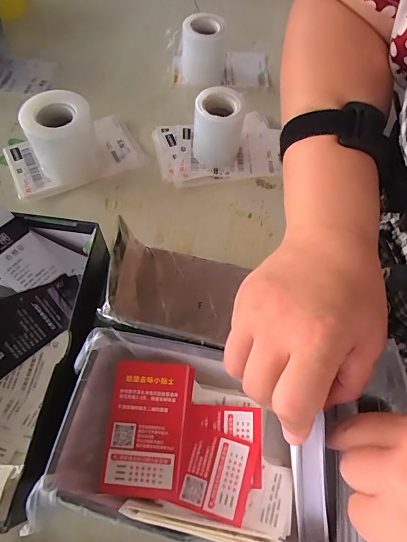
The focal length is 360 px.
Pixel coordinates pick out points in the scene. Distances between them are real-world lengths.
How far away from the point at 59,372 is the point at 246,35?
1.800ft

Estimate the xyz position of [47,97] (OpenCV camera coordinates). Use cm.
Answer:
(-15.6, -17.3, 36.2)

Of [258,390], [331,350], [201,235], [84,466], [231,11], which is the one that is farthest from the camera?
[231,11]

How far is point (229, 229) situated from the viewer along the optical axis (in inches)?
15.26

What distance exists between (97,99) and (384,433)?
48.1 cm

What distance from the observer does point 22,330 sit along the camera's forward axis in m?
0.290

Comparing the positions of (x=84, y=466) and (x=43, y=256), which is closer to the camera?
(x=84, y=466)

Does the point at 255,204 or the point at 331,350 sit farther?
the point at 255,204

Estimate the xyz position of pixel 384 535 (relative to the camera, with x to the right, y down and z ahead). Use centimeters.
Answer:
(8.2, 12.0, 16.4)

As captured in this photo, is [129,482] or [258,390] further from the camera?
[129,482]

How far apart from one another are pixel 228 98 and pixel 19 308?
29.0cm

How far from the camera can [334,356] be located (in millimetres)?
180

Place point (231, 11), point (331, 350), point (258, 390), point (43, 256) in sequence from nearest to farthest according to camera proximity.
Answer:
point (331, 350), point (258, 390), point (43, 256), point (231, 11)

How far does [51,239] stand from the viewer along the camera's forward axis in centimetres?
32.7

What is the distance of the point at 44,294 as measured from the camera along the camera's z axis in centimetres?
30.4

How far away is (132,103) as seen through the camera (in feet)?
1.566

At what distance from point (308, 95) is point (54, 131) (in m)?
0.228

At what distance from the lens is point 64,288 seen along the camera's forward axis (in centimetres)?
31.6

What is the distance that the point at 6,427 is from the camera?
0.864 ft

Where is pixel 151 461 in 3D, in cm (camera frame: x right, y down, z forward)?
(-3.6, 13.4, 25.5)

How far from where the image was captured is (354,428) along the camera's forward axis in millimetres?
205

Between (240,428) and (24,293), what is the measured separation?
0.203m

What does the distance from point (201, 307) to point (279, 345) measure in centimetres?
15.2
